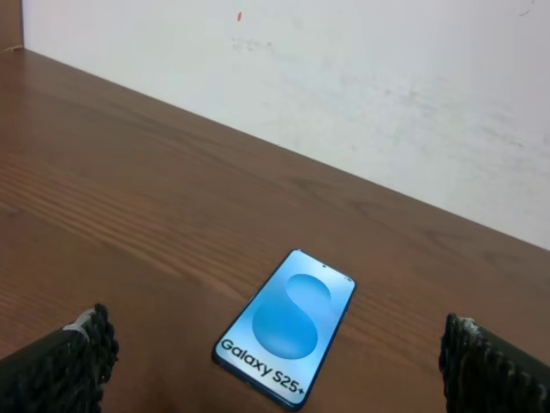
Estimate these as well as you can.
Q: In the wrist camera, up or down from the end effector centerline, how far is the phone?
A: 5.8 inches down relative to the gripper axis.
Q: How far is it, along the gripper's heading, from the fingertips to the phone?
A: The phone is 5.3 inches ahead.
